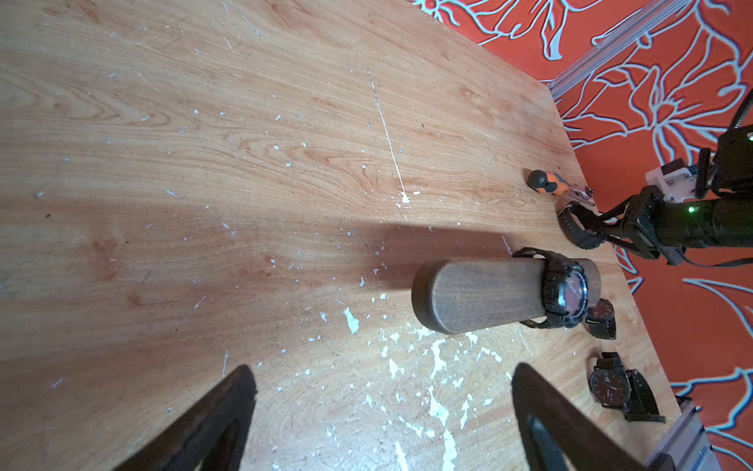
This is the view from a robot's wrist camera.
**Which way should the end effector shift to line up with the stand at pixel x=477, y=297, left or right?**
I'd say right.

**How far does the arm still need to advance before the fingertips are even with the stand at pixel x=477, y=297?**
Looks like 8.5 centimeters.

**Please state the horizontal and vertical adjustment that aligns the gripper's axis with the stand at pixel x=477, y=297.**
Move 6.9 centimeters right and 3.9 centimeters down.

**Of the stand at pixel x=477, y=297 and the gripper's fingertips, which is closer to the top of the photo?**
The stand at pixel x=477, y=297 is nearer the top of the photo than the gripper's fingertips.

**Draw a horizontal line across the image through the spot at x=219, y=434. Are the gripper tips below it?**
No.

